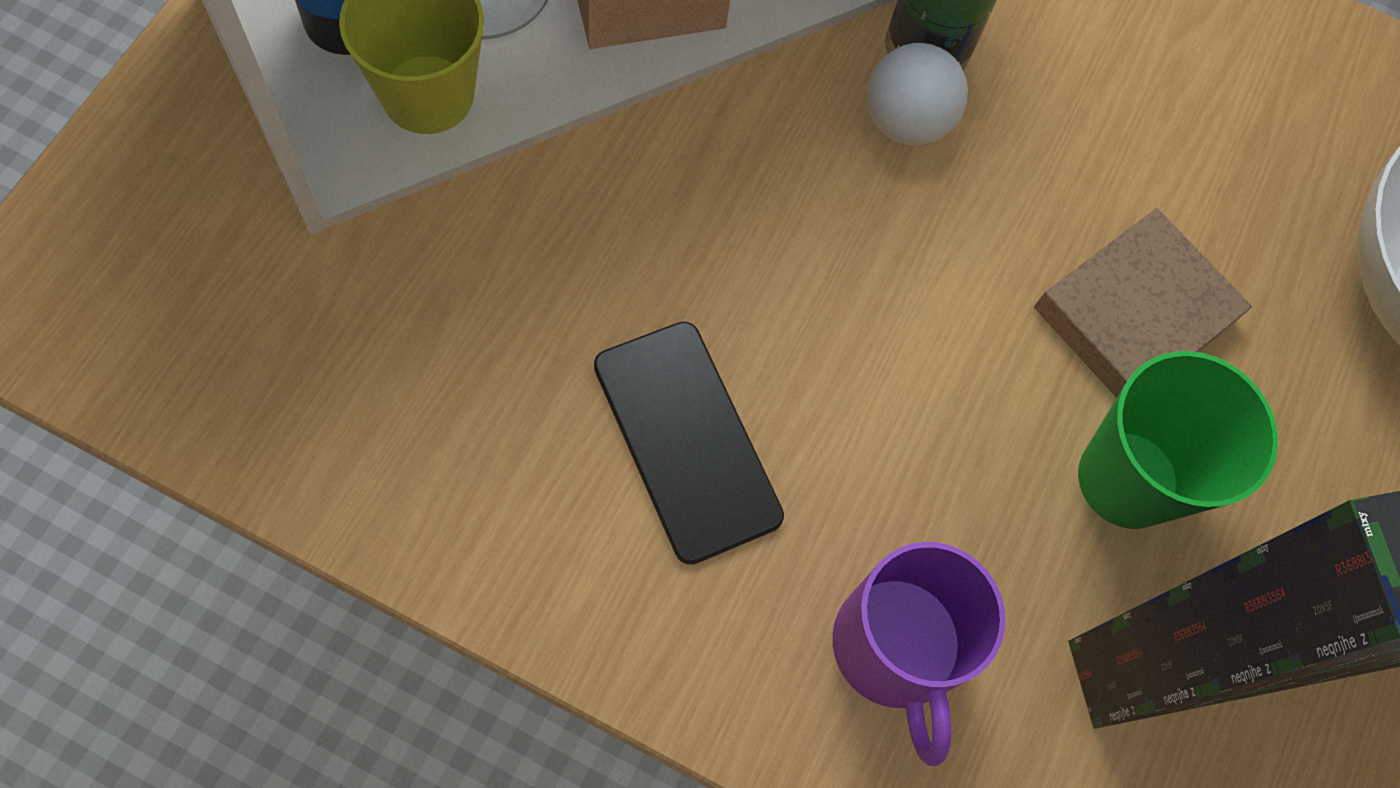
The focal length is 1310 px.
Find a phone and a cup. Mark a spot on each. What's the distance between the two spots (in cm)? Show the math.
Phone: at (688, 442), depth ≈ 80.3 cm
Cup: at (417, 52), depth ≈ 87.2 cm
Difference across the image ≈ 31.6 cm
Depth difference = 87.2 − 80.3 = 6.9 cm
Straight-line distance = √(difference across the image² + depth difference²) = √(31.6² + 6.9²) = 32.3 cm
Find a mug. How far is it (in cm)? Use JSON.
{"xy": [921, 634], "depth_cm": 77.7}
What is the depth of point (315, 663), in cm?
162.9
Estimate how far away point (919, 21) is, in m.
0.86
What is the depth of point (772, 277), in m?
0.85
